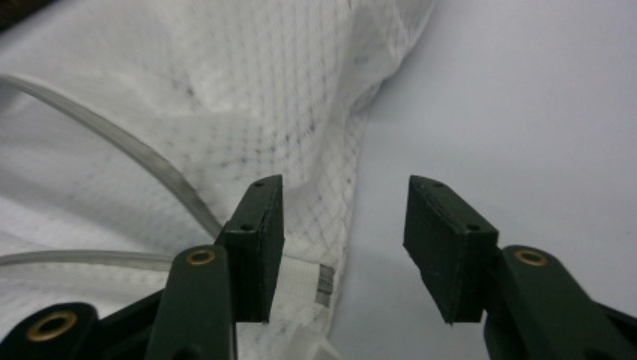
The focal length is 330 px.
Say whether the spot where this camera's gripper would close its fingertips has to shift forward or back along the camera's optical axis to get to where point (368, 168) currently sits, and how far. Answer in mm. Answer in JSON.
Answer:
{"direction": "forward", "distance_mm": 46}

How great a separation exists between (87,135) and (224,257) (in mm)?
164

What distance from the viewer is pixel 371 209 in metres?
0.146

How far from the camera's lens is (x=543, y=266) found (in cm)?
6.2

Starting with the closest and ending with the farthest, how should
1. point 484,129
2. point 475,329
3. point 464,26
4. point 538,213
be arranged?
point 475,329 → point 538,213 → point 484,129 → point 464,26

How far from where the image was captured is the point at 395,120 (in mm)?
175

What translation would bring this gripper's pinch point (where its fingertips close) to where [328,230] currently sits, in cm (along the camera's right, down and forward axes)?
(-0.5, 1.3, 1.4)

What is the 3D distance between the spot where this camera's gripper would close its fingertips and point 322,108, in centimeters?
4.6

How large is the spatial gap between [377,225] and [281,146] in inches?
2.14

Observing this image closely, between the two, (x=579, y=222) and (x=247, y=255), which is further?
(x=579, y=222)

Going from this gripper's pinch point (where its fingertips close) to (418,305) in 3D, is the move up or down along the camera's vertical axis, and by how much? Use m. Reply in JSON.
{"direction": "down", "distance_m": 0.041}

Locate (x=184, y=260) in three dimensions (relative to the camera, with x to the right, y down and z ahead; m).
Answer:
(-0.027, 0.016, 0.066)

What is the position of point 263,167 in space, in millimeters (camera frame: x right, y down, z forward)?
(-23, -5, 142)

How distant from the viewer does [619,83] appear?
17.7 centimetres

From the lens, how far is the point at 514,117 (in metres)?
0.170

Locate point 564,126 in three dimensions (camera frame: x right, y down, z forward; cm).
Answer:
(12.4, -2.7, 16.3)

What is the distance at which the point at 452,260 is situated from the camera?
7.1cm

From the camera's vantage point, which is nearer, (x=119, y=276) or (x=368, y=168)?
(x=119, y=276)

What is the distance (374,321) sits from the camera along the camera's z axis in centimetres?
12.0

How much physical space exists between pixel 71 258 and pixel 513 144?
0.207 metres

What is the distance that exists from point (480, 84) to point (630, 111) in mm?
72

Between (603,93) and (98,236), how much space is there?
0.262 m

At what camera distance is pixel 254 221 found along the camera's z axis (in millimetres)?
74

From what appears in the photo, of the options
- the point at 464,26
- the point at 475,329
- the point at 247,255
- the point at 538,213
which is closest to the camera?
the point at 247,255

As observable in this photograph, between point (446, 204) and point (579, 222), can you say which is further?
point (579, 222)

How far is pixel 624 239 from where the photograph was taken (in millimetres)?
126

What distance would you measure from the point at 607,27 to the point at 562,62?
0.049 meters
